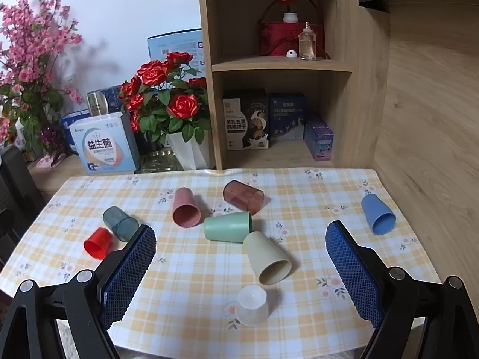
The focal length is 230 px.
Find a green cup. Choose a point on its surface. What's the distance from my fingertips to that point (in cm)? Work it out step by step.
Where the fingertips would meet: pixel (240, 230), depth ≈ 12.9 cm
Green cup: pixel (230, 227), depth ≈ 49.9 cm
Ahead = object depth - fingertip depth = 49.9 - 12.9 = 37.0 cm
Right of the fingertips ≈ -1.7 cm
Down from the fingertips ≈ 9.8 cm
Total distance = √(ahead² + right² + down²) = √(37.0² + (-1.7)² + 9.8²) = 38.3 cm
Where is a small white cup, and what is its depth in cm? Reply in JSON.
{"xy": [251, 309], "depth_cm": 32.2}
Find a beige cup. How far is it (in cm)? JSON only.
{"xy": [272, 261], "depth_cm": 39.7}
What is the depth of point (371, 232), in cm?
51.1
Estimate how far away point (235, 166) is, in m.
0.869
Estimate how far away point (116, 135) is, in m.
0.802
